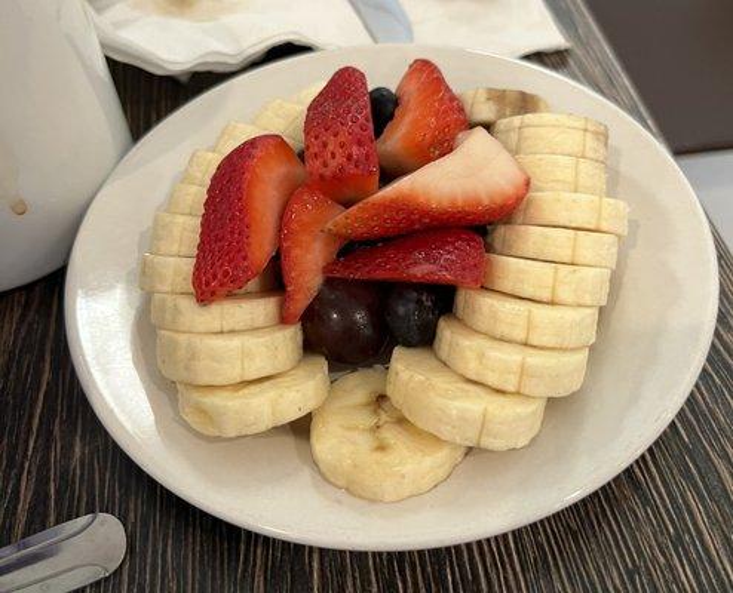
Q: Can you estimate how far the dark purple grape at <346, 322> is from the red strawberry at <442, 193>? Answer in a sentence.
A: I get 3.8 cm.
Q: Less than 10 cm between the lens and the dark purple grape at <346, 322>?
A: No.
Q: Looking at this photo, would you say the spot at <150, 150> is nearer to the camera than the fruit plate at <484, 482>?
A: No.
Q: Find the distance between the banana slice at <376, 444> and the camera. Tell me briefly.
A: 28.2 cm, roughly.
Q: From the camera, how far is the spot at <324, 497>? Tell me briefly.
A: About 27.9 cm from the camera.
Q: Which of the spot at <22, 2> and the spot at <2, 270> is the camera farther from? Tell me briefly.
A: The spot at <2, 270>, by depth.
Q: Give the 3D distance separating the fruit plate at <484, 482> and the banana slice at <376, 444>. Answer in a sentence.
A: It's about 2.6 cm.
